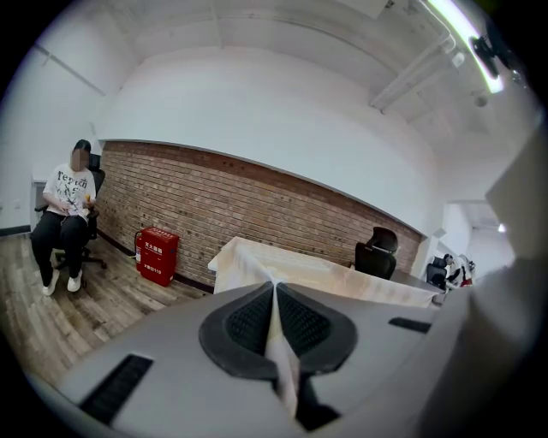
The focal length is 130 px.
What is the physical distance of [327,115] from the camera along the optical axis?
81.9 centimetres

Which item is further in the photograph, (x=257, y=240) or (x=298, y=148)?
(x=257, y=240)

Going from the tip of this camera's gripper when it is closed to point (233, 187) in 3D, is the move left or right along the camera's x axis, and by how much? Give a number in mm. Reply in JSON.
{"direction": "left", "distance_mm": 351}

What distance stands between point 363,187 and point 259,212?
2.824ft

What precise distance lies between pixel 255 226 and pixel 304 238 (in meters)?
0.422

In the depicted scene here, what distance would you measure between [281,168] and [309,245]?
0.664 metres

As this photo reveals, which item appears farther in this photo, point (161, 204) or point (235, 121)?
point (161, 204)

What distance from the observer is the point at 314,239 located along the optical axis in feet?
3.516

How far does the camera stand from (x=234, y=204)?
1041 mm

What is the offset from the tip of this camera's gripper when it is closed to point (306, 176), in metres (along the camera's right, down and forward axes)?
(0.215, -0.344, 0.784)

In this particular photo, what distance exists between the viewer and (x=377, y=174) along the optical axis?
86.7 centimetres

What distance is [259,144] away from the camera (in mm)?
869

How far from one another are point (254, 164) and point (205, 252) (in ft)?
2.965

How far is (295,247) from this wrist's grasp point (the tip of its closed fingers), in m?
1.006

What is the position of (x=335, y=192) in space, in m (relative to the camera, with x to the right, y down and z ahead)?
(0.458, -0.190, 0.923)

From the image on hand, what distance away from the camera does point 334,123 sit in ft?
2.711

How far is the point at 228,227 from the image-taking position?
3.486ft

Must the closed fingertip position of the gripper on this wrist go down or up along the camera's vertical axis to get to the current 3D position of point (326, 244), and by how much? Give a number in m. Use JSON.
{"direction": "down", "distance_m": 0.186}

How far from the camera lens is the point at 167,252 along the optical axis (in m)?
0.955

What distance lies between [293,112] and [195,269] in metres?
1.645

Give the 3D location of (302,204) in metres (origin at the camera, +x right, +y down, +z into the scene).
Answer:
(0.226, -0.099, 1.038)

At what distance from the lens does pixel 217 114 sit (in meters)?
0.836

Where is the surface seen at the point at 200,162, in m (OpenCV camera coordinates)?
(-0.652, -0.476, 0.999)

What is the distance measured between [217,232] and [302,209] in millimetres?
758

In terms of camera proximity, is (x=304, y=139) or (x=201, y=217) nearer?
(x=304, y=139)
